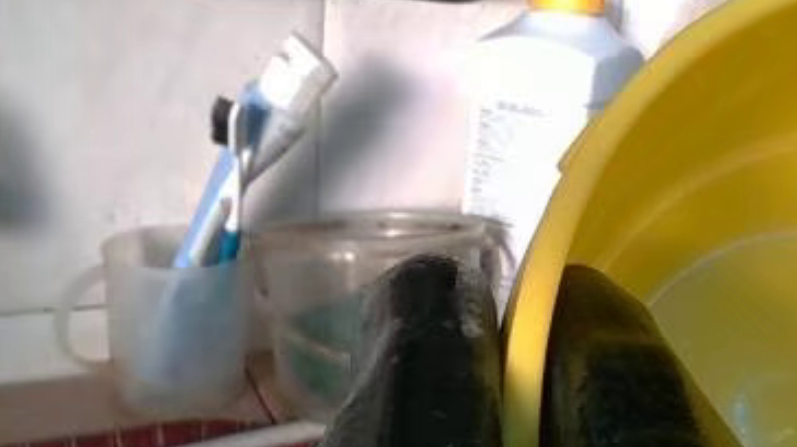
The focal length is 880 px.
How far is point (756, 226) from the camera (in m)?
0.137
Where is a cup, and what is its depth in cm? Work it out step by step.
Position in the image: (178, 321)
Edges: (97, 266), (243, 378)
Apparent size = √((243 − 97)² + (378 − 266)²) = 184 px
Actual size ≈ 8.9 cm
Depth = focal length × actual size / apparent size = 880 × 8.9 / 184 = 42.6 cm
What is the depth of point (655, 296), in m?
0.133
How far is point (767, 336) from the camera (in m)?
0.138
